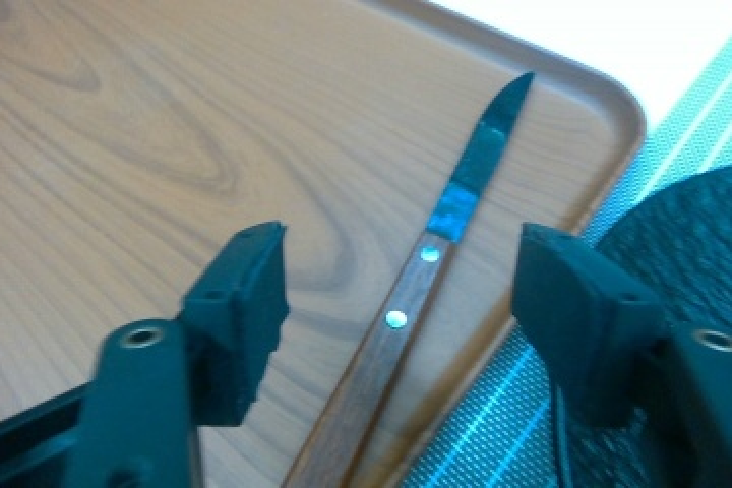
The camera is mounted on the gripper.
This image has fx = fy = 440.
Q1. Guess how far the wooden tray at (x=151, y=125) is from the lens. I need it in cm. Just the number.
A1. 21

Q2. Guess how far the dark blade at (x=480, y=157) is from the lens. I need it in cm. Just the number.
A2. 18

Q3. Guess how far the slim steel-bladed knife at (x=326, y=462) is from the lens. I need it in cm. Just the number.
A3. 12

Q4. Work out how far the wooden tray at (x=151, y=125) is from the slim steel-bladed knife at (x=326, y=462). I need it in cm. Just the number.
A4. 17

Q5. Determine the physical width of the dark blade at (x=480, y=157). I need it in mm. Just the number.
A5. 14

